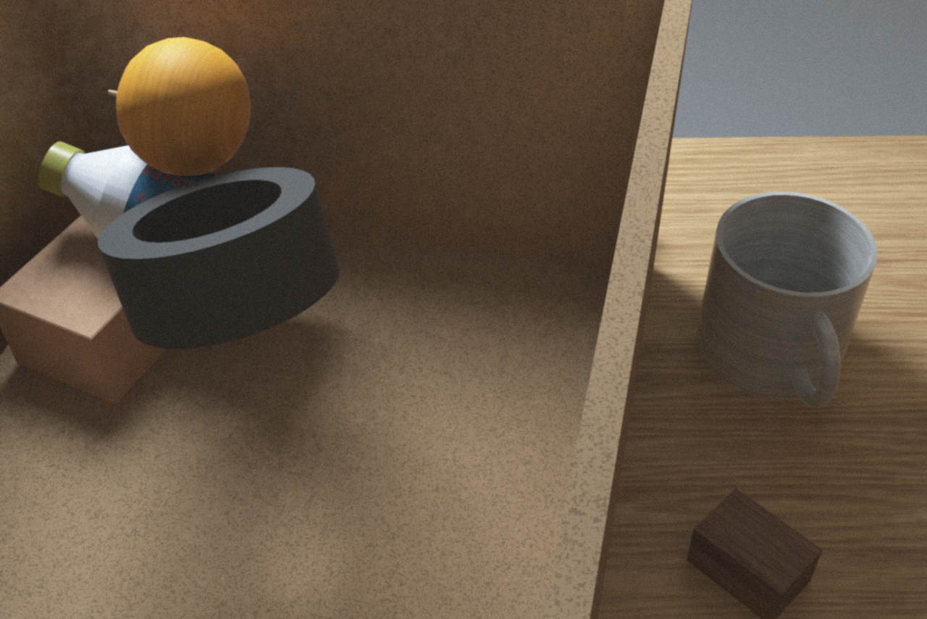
which nearer the point at <38, 98> or the block at <753, 555>	The block at <753, 555>.
camera-to-point at <118, 244> distance	52 cm.
true distance the mug at <776, 322> to the block at <753, 555>	14 cm.
depth to the mug at <776, 322>	61 cm.
the point at <158, 417> camera depth	64 cm.
